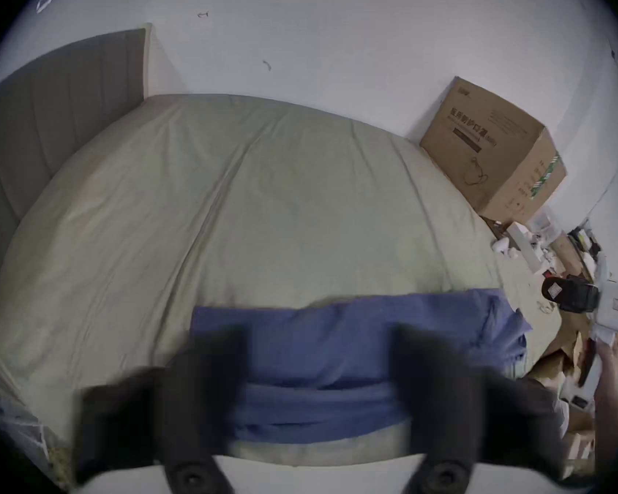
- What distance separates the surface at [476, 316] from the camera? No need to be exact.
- 0.29m
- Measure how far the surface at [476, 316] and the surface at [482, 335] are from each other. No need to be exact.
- 0.04m
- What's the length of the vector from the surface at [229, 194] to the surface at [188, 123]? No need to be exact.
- 0.40m
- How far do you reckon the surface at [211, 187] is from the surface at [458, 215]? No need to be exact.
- 0.74m
